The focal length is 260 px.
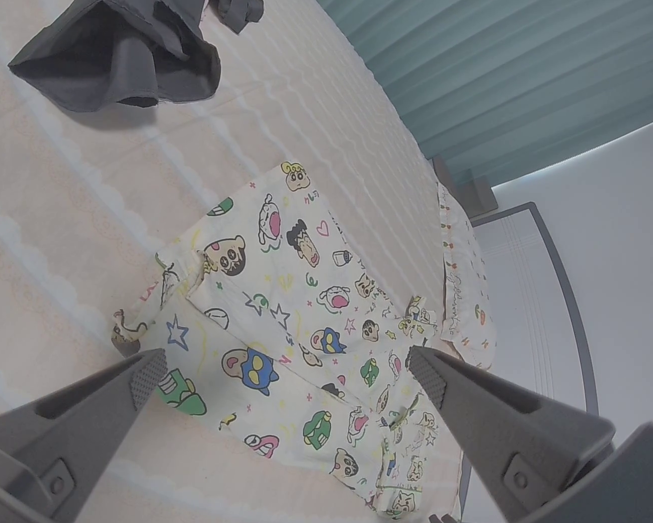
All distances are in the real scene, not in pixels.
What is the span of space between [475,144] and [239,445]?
5.934ft

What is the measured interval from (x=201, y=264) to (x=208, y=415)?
126mm

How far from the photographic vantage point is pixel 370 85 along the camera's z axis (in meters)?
0.88

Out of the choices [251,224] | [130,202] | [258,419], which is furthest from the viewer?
[251,224]

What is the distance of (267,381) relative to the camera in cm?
22.9

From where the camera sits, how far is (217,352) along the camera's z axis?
19.8 centimetres

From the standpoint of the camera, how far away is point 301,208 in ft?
1.13

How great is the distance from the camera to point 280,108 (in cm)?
37.1

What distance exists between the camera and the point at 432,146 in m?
1.51

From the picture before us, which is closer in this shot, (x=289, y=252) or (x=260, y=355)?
(x=260, y=355)

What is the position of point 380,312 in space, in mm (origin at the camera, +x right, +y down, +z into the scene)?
(91, 86, 440)

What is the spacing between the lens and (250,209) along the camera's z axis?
0.894 ft

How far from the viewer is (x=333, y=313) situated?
0.35m

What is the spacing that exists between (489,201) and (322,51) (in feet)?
4.37

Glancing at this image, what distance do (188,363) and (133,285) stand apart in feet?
0.24

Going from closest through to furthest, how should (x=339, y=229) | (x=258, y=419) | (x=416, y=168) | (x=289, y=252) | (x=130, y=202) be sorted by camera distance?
(x=130, y=202)
(x=258, y=419)
(x=289, y=252)
(x=339, y=229)
(x=416, y=168)

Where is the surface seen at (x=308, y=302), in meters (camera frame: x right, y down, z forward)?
(-0.022, 0.051, 0.319)

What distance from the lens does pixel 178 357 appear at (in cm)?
16.4

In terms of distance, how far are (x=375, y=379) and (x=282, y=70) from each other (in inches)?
22.10

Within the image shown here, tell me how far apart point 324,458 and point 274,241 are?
25.8 cm

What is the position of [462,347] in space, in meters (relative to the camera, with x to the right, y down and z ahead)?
(0.428, 0.274, 0.777)

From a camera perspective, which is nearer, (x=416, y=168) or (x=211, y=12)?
(x=211, y=12)
